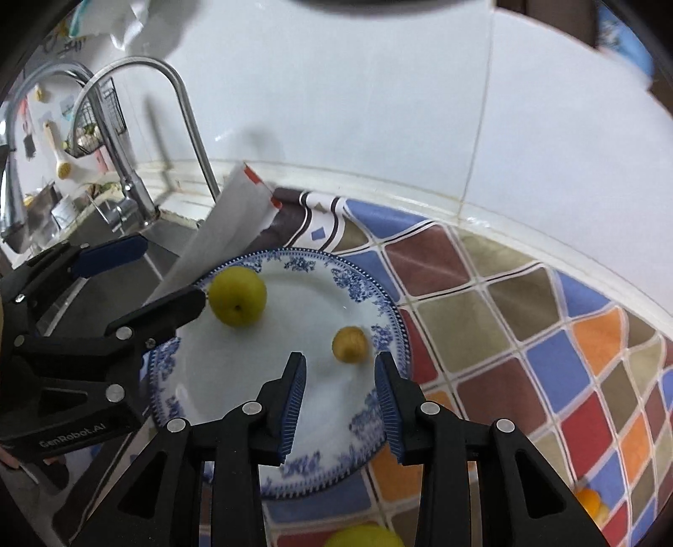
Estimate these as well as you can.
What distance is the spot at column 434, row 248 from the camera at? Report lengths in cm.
It's roughly 22.6 cm from the lens.
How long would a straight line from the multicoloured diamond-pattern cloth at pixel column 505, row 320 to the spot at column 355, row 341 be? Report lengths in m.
The distance is about 0.141 m.
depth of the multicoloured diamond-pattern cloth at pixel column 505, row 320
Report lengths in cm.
Around 19.9 cm.
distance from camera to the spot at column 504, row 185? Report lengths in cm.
I'd say 17.7 cm.
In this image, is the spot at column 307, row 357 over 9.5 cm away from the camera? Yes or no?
Yes
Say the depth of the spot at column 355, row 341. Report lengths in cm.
Depth: 17.5 cm.
